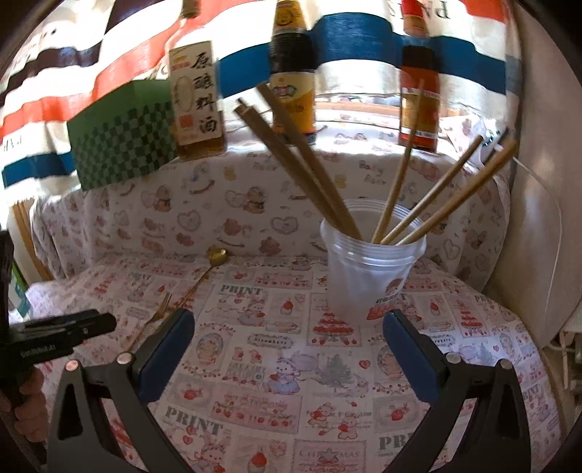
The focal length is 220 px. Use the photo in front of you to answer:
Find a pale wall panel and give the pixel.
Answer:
[538,218]

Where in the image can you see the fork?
(160, 317)

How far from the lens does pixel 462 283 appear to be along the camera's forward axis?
0.251 meters

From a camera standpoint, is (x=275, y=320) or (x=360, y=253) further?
(x=275, y=320)

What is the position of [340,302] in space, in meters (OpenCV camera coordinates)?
(0.049, 0.055, 0.205)

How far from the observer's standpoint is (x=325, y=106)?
1.077 feet

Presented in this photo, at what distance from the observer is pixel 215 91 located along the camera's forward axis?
0.707 ft

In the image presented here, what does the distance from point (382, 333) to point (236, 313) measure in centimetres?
15.5

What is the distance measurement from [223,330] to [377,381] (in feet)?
0.518

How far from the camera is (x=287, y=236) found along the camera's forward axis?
0.971 feet

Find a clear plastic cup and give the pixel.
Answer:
[367,277]

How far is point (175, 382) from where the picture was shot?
0.514ft

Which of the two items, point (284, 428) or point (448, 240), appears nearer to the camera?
point (284, 428)

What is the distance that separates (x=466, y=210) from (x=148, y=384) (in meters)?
0.357

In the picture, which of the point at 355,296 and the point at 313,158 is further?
the point at 355,296

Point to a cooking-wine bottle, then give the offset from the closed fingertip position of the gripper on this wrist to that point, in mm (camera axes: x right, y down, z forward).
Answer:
[196, 98], offset (-114, -216, 83)

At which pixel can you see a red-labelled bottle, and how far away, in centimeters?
[430, 112], 21.5 centimeters

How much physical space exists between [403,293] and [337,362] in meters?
0.125

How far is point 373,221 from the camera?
0.224 meters

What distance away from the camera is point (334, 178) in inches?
9.75

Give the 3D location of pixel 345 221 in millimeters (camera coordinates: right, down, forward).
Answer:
(39, -17, 150)

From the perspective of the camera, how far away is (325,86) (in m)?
0.208

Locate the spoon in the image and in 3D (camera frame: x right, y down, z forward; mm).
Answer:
(217, 255), at (-103, 14, 308)
